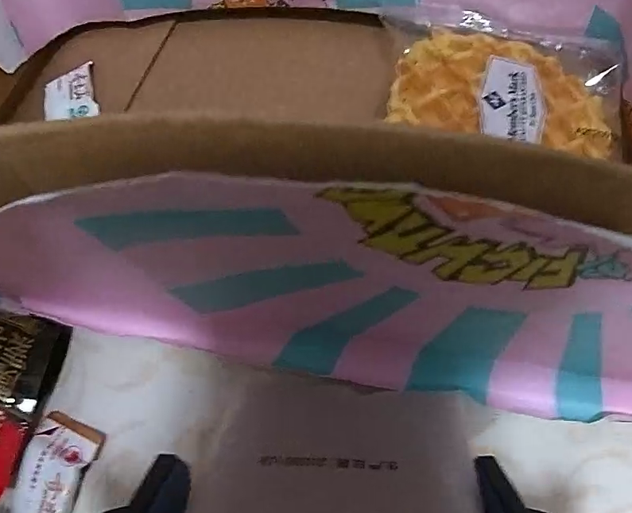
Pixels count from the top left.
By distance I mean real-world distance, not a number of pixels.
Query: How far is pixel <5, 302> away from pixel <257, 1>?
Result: 6.9 inches
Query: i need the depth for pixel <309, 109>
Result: 7.7 inches
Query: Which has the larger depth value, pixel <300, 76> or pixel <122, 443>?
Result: pixel <300, 76>
